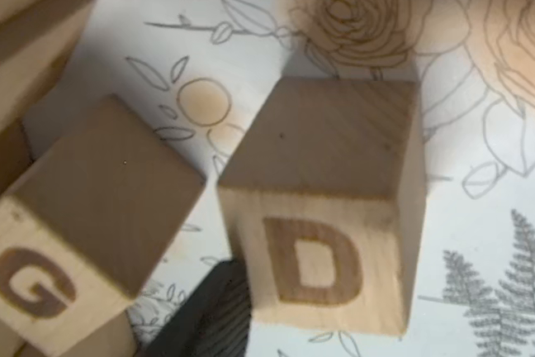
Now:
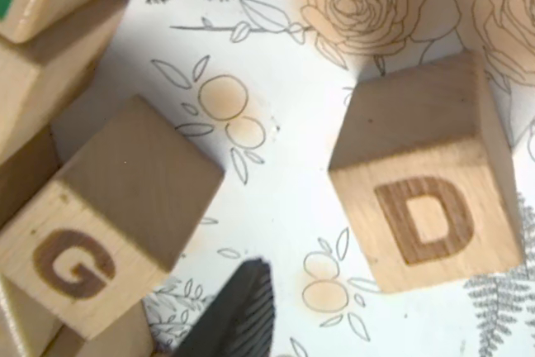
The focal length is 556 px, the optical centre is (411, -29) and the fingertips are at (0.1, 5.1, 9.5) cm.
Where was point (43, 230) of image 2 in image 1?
out of view
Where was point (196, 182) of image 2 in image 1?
[173, 194]
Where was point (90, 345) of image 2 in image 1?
out of view
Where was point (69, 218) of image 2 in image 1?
[24, 237]
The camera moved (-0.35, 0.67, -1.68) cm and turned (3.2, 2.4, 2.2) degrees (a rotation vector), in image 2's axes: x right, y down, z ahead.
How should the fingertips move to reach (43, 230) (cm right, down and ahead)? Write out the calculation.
Match in image 1: out of view, so can't triangulate
Depth by eye ≈ 11.1 cm
Right of the camera ≈ -7.4 cm
Down from the camera ≈ 4.8 cm
Offset = (right, down, depth) - fingertips = (-7.4, 4.8, 11.1) - (0.1, 5.1, 9.5) = (-7.5, -0.3, 1.6) cm
Between the fingers? no
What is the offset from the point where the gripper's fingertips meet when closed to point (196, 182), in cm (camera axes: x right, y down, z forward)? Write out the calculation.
Match in image 1: (173, 194)
Lens distortion: small
Without the rotation = (173, 194) rotated by (-3.2, -2.4, -2.2) degrees = (148, 246)
Disparity in y = 246 - 182 = 64 px
Pixels from centre = 246 - (-29) = 275 px
Depth = (focal length × move down - pixels from centre × move ahead) / disparity = (556 × 0.67 - 275 × (-1.68)) / 64 = (372.52 - (-462)) / 64 = 834.52 / 64 = 13.0 cm
Right of the camera ≈ -5.0 cm
Down from the camera ≈ 4.6 cm
Offset = (right, down, depth) - fingertips = (-5.0, 4.6, 13.0) - (0.1, 5.1, 9.5) = (-5.1, -0.5, 3.5) cm
Between the fingers? no
